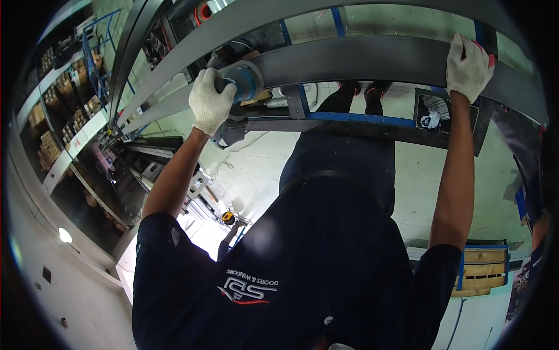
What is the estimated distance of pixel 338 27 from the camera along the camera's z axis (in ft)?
2.16

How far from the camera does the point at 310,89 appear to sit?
119.2 cm

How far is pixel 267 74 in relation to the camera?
42.5 centimetres

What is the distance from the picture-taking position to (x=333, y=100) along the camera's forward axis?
0.70 meters

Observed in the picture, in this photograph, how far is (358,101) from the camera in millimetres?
1033

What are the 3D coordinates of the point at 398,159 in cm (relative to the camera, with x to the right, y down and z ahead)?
(95.9, -8.8, 124.3)

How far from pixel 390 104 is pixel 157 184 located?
132.0 cm

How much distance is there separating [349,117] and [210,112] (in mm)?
380

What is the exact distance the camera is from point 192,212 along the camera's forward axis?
14.448 ft

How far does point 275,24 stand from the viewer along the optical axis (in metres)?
0.35

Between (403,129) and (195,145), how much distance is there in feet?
1.71

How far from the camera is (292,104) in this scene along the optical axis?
525 millimetres

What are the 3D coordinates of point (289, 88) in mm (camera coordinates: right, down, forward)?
(25, -244, 496)

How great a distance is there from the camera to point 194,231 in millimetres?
4792

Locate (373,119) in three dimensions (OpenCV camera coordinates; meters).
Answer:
(0.263, -0.147, 0.451)
